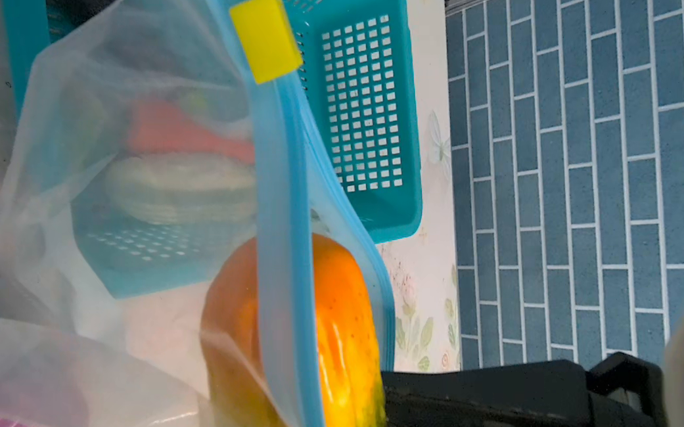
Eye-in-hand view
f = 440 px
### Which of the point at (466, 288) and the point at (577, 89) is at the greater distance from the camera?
point at (466, 288)

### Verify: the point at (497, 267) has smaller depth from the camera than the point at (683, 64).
No

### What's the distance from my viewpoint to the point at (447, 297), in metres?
0.751

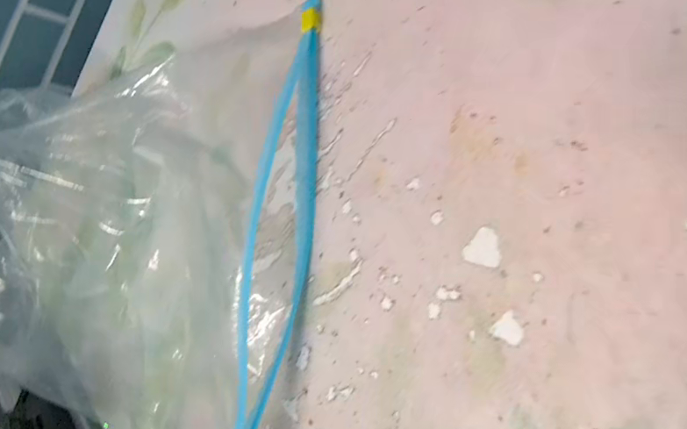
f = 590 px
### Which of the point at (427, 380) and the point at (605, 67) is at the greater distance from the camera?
point at (427, 380)

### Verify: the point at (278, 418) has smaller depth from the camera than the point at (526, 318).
No

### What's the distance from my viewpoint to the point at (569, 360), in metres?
0.235

